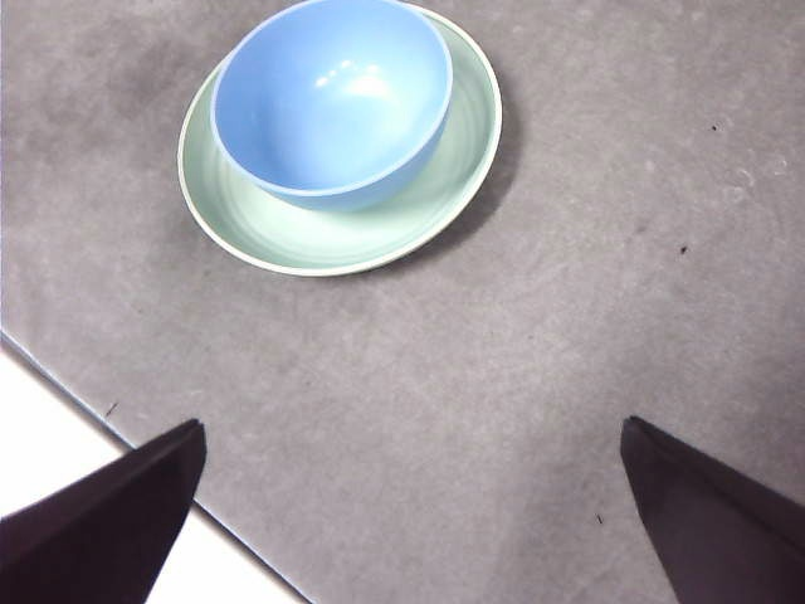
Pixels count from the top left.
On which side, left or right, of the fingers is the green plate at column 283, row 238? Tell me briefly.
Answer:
Left, no doubt.
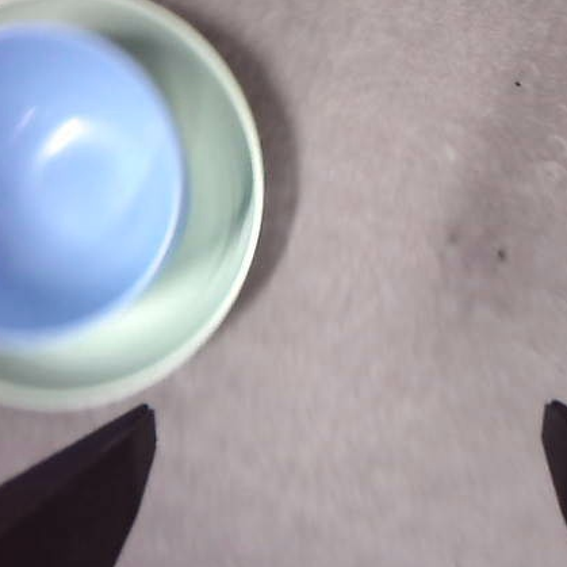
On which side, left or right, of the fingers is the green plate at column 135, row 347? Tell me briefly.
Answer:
Left, no doubt.
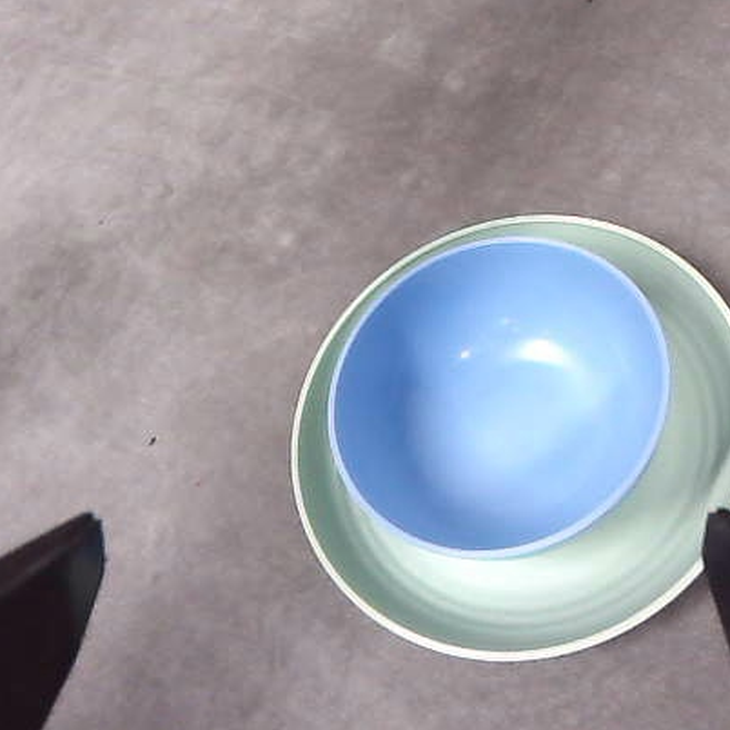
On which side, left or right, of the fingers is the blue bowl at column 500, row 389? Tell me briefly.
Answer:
Right, no doubt.
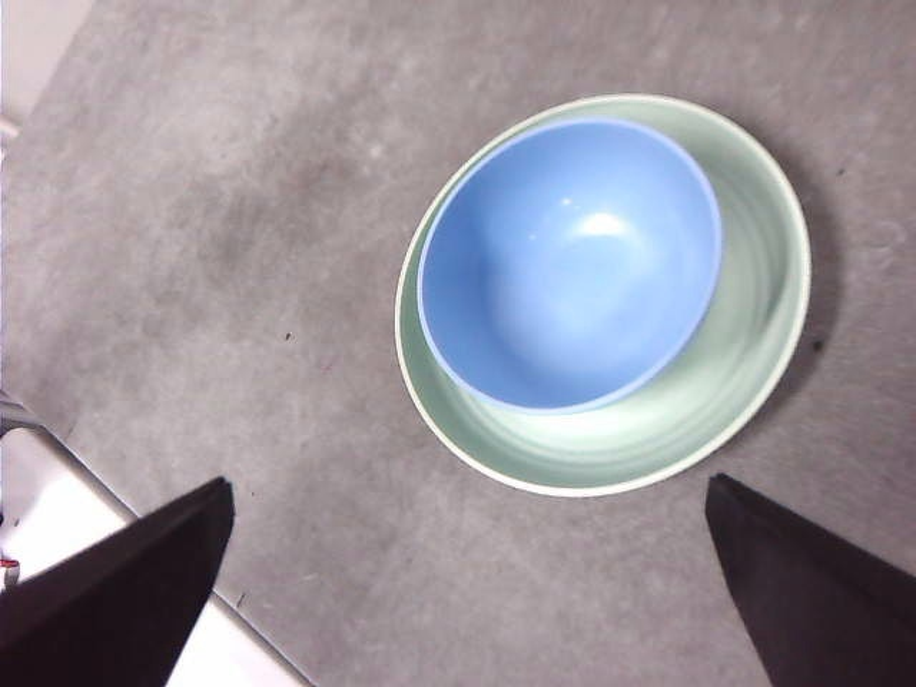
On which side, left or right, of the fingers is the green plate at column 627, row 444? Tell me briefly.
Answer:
Right, no doubt.
